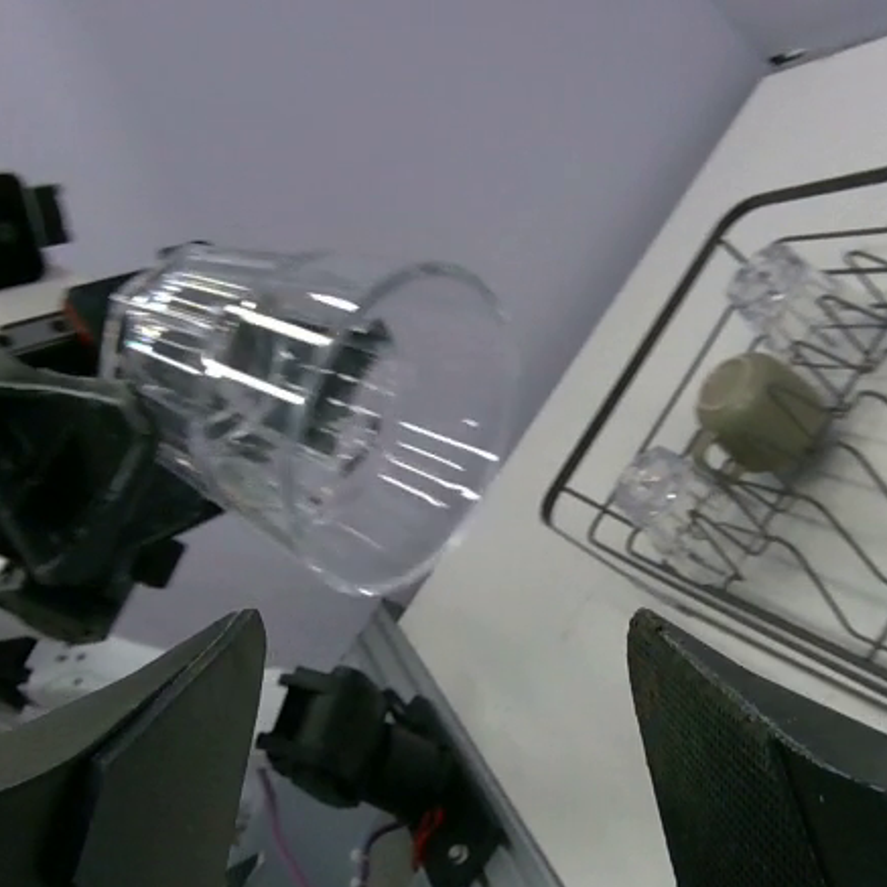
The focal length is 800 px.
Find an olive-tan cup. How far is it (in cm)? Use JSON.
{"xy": [760, 413], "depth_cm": 46.9}
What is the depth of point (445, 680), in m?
0.728
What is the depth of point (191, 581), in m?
0.823
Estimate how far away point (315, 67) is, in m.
0.727
